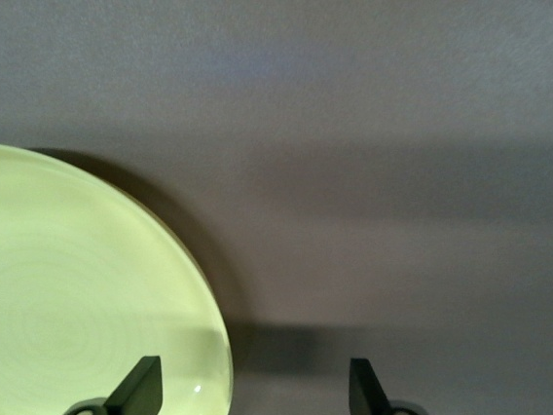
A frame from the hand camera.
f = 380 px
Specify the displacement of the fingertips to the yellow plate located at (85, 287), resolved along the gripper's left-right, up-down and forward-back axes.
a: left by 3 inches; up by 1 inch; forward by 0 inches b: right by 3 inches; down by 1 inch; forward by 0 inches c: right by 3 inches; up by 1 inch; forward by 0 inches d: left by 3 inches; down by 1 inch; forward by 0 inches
a
